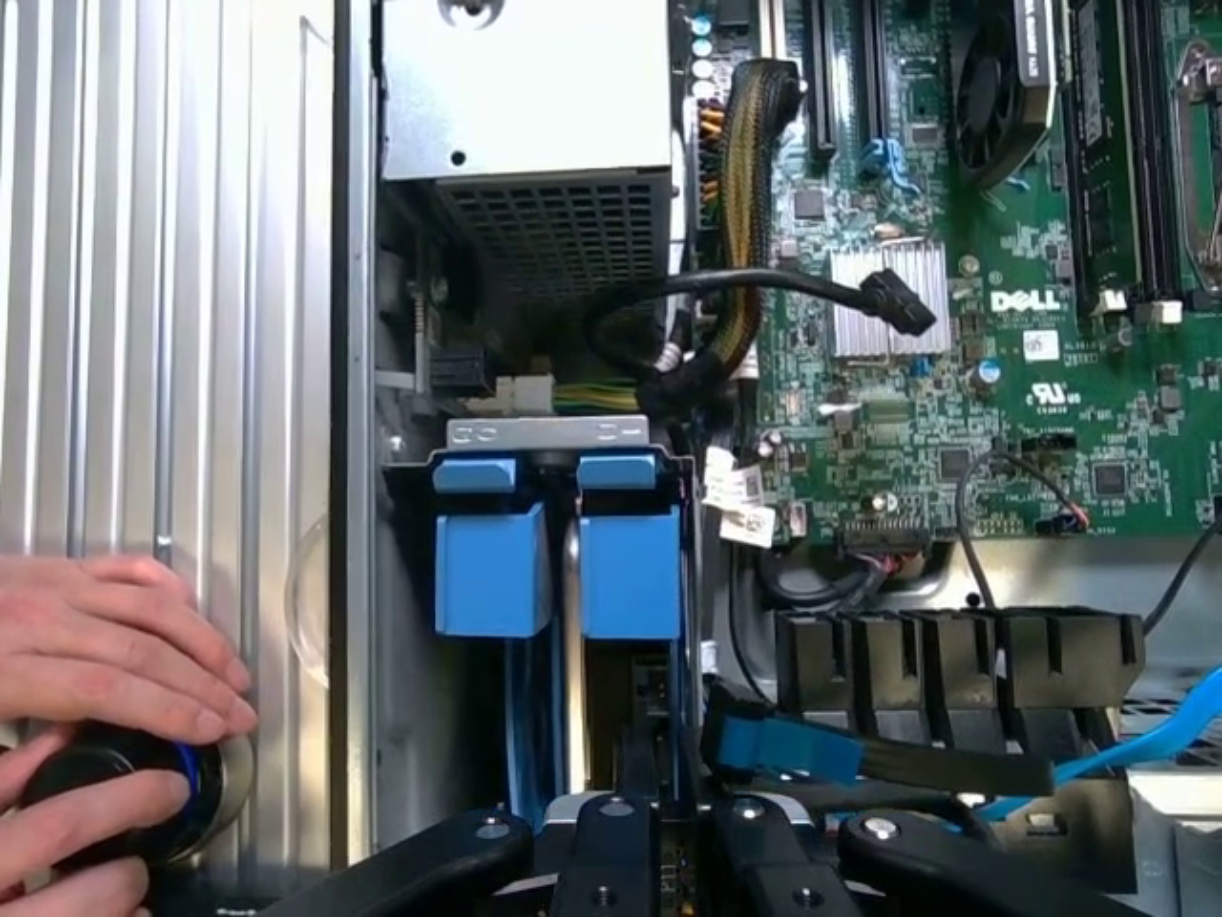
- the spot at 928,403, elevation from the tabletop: 0.017 m
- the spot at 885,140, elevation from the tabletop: 0.032 m
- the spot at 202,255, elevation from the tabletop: 0.000 m
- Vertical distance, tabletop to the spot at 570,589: 0.155 m
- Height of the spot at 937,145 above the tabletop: 0.017 m
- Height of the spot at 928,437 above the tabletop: 0.017 m
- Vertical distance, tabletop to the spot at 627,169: 0.168 m
